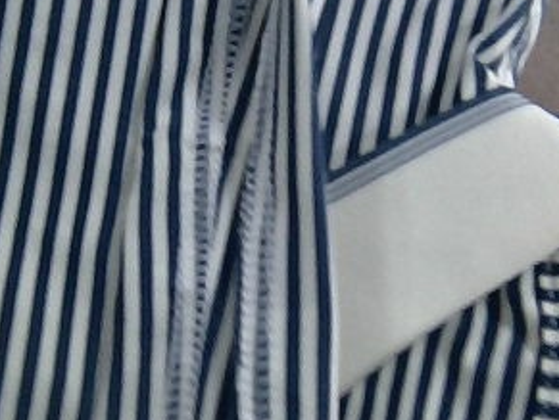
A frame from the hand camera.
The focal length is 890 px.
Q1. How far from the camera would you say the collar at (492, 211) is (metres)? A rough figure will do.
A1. ~0.21 m

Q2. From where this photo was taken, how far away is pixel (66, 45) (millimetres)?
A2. ~206 mm

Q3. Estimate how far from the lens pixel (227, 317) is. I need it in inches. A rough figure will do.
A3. ~8 in

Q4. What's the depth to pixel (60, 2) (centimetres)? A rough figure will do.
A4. ~21 cm

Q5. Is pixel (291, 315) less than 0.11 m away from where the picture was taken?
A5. no

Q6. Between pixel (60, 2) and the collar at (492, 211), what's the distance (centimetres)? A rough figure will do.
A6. ~11 cm

